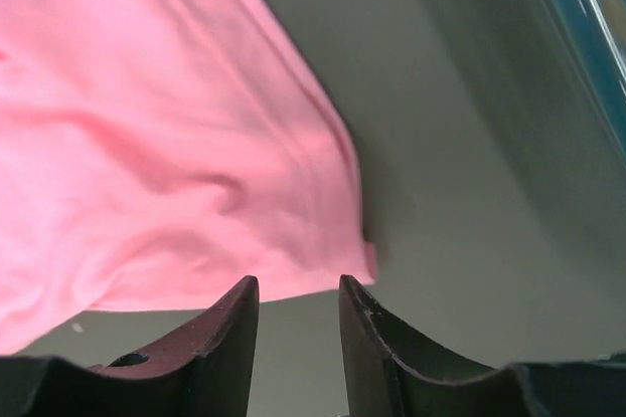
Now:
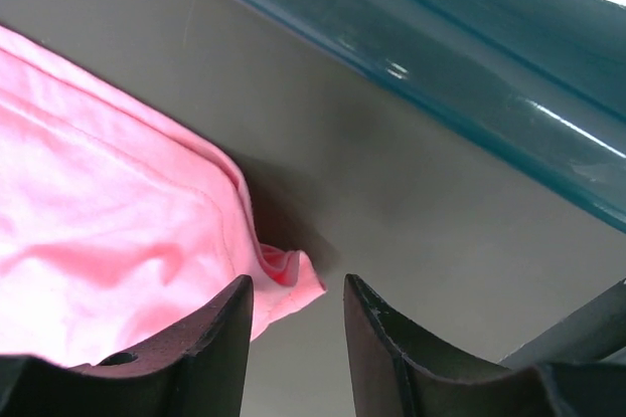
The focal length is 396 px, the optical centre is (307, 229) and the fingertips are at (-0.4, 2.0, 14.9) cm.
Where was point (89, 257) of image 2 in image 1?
[136, 150]
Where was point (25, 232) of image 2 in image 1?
[97, 100]
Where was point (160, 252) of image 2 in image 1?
[226, 183]
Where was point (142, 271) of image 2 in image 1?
[200, 192]
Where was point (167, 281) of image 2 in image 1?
[223, 212]
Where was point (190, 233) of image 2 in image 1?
[272, 181]
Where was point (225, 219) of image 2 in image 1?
[321, 189]
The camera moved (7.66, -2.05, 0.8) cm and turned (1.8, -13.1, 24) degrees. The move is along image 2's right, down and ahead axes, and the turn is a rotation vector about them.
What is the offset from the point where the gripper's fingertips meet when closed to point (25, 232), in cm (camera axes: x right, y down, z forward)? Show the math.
In image 1: (97, 100)
Lens distortion: small
Without the rotation = (97, 100) rotated by (-1.8, 13.1, -24) degrees = (174, 194)
Disparity in x = 174 - 25 = 149 px
Pixels from centre = 174 - 307 = -133 px
Depth = (focal length · move right - pixels from centre · move ahead) / disparity = (396 · 7.66 - (-133) · 0.8) / 149 = (3033.36 - (-106.4)) / 149 = 3139.76 / 149 = 21.1 cm
Right of the camera ≈ -15.3 cm
Down from the camera ≈ 0.2 cm
Offset = (right, down, depth) - fingertips = (-15.3, 0.2, 21.1) - (-0.4, 2.0, 14.9) = (-14.9, -1.8, 6.2) cm
Between the fingers? no
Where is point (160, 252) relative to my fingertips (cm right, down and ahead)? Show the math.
In image 1: (226, 183)
Lens distortion: small
Without the rotation = (226, 183) rotated by (-1.8, 13.1, -24) degrees = (306, 214)
Disparity in x = 306 - 160 = 146 px
Pixels from centre = 306 - 307 = -1 px
Depth = (focal length · move right - pixels from centre · move ahead) / disparity = (396 · 7.66 - (-1) · 0.8) / 146 = (3033.36 - (-0.8)) / 146 = 3034.16 / 146 = 20.8 cm
Right of the camera = (x - centre x) · depth / focal length = (160 - 307) · 20.8 / 396 = -7.7 cm
Down from the camera = (y - centre y) · depth / focal length = (252 - 229) · 20.8 / 396 = 1.2 cm
Offset = (right, down, depth) - fingertips = (-7.7, 1.2, 20.8) - (-0.4, 2.0, 14.9) = (-7.3, -0.8, 5.9) cm
Between the fingers? no
